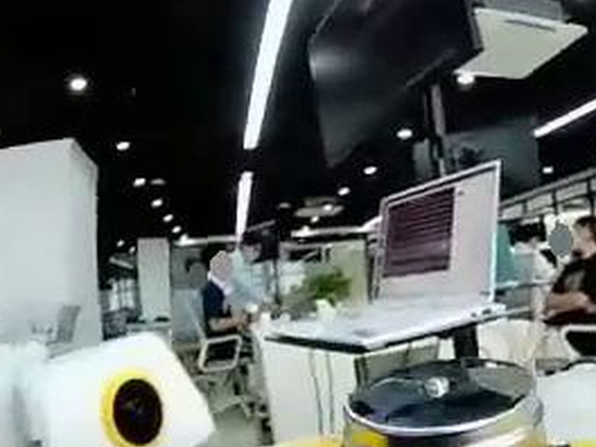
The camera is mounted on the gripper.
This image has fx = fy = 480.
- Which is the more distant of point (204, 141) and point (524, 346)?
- point (204, 141)
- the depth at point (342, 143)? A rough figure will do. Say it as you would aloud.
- one hundred six centimetres
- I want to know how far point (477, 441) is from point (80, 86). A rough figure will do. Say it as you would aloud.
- four hundred eighty centimetres
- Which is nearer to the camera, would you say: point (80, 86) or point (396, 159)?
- point (80, 86)
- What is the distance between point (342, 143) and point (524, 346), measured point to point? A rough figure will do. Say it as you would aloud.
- one hundred sixty-one centimetres
